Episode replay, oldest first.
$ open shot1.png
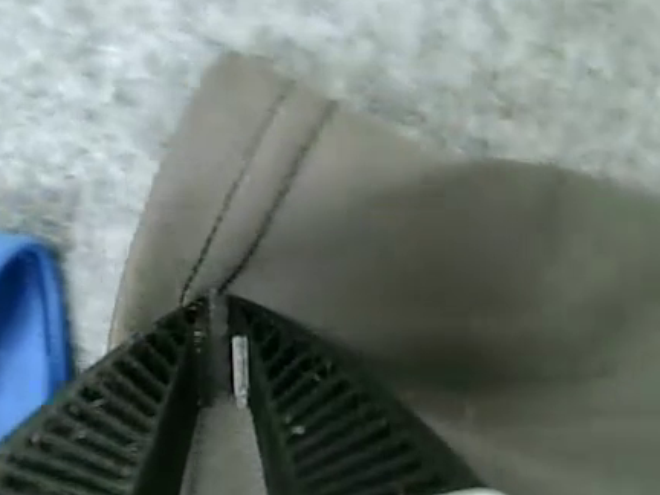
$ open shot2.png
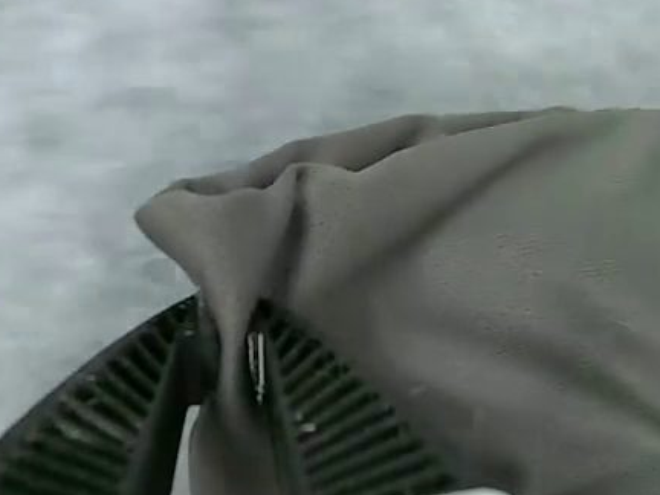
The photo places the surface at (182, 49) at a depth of 8 inches.
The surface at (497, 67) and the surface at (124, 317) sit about 6 inches from each other.
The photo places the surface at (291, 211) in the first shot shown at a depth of 4 inches.
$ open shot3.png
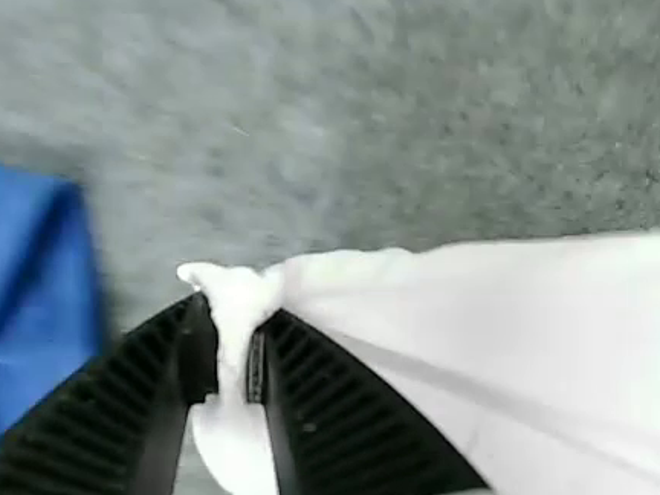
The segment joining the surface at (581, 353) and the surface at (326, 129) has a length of 4 inches.
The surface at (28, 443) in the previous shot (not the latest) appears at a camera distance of 3 inches.
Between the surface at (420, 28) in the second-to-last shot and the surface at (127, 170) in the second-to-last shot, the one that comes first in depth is the surface at (127, 170) in the second-to-last shot.
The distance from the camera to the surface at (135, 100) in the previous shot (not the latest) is 7 inches.
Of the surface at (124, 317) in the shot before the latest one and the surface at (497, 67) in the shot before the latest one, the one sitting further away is the surface at (497, 67) in the shot before the latest one.
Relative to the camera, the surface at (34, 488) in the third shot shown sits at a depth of 3 inches.
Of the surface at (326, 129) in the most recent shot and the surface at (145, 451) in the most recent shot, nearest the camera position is the surface at (145, 451) in the most recent shot.
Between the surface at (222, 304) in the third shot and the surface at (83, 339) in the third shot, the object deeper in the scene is the surface at (83, 339) in the third shot.
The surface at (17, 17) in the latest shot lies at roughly 6 inches from the camera.
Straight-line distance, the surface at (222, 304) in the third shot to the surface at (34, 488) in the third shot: 2 inches.
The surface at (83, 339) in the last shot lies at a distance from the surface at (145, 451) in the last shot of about 4 inches.
